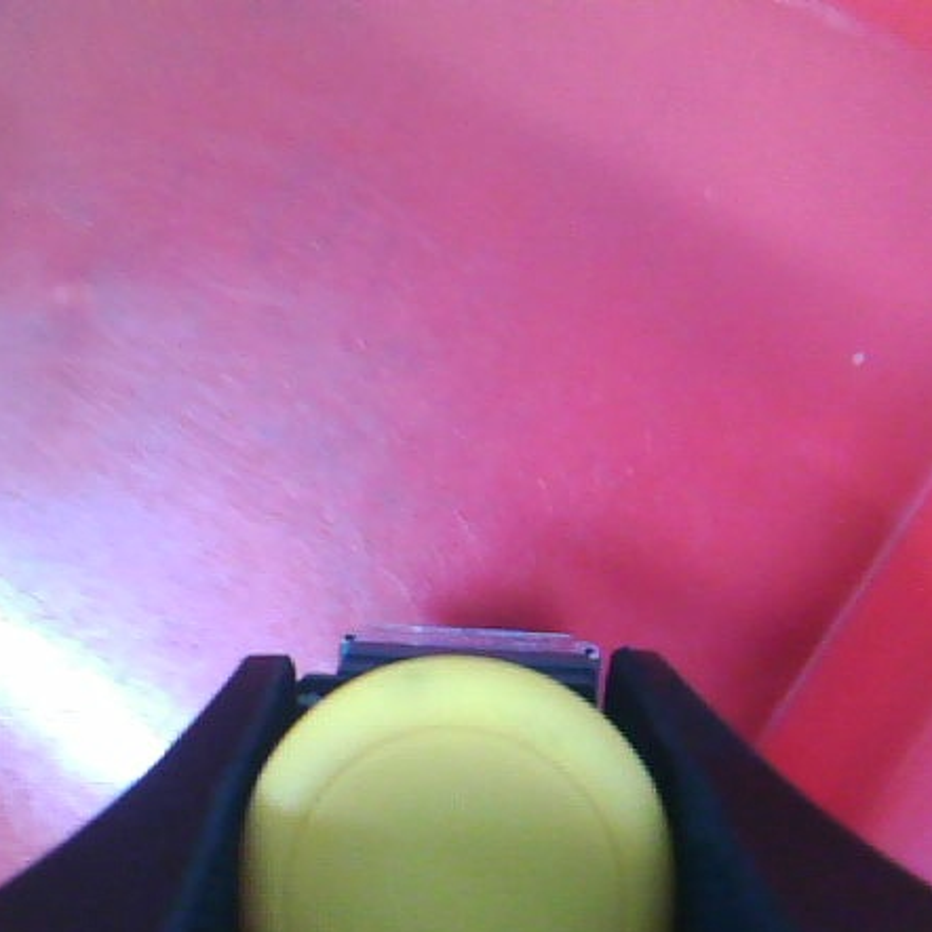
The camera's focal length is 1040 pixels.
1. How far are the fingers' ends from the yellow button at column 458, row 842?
about 2.7 cm
